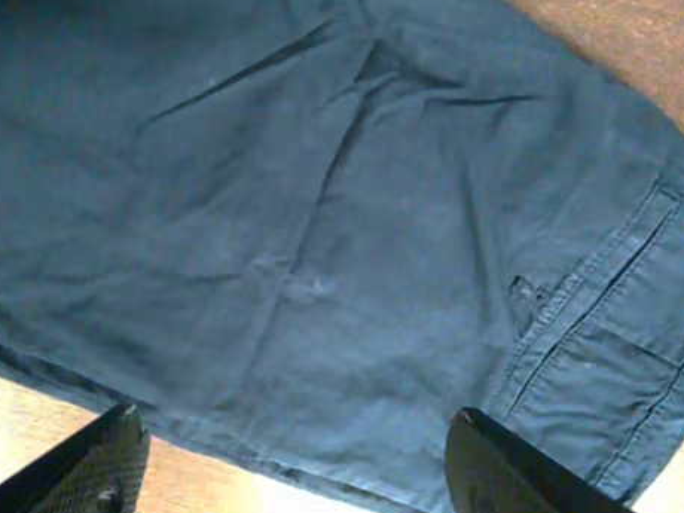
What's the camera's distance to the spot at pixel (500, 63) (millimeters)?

245 millimeters

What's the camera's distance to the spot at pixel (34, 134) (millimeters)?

226 millimeters

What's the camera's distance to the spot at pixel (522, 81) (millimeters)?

247 millimeters

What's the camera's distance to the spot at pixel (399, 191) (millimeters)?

250 millimeters

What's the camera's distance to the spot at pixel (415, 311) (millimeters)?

261 millimeters

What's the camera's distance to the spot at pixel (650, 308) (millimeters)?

274 millimeters

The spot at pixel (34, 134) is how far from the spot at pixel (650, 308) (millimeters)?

333 millimeters

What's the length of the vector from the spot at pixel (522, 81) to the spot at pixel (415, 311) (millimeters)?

127 millimeters

